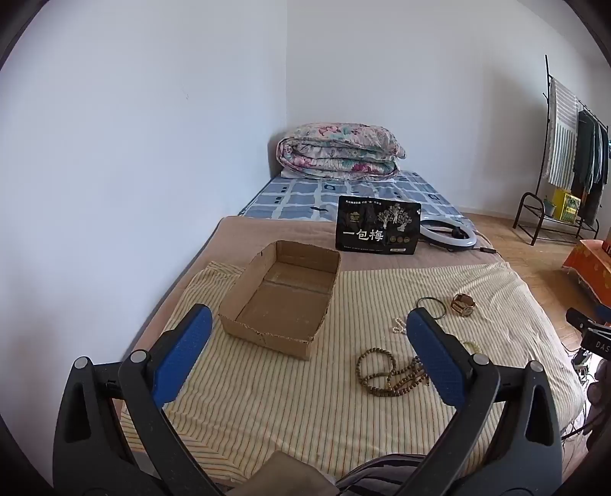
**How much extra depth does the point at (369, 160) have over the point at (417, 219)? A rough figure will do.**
68 centimetres

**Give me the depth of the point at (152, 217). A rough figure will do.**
43 centimetres

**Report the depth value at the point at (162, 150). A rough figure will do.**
43 centimetres

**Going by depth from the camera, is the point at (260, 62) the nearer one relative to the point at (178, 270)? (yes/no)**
no

